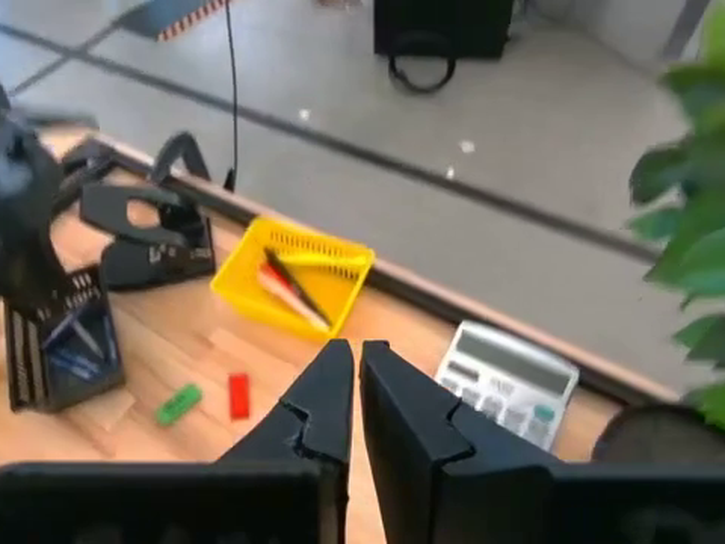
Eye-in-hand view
(1) Depth to the spot at (12, 195), please.
a. 320 millimeters
b. 524 millimeters
Solution: a
(2) What depth does the camera see the spot at (617, 88) at?
a. 2172 millimeters
b. 1477 millimeters
c. 4696 millimeters
d. 3194 millimeters
Solution: a
(3) what is distance of the spot at (91, 425) to the camera
a. 487 millimeters
b. 235 millimeters
c. 113 millimeters
d. 55 millimeters
Solution: a
(4) Now find how far the spot at (617, 88) is from the spot at (393, 494).
a. 8969 millimeters
b. 4717 millimeters
c. 17054 millimeters
d. 2481 millimeters
Solution: d
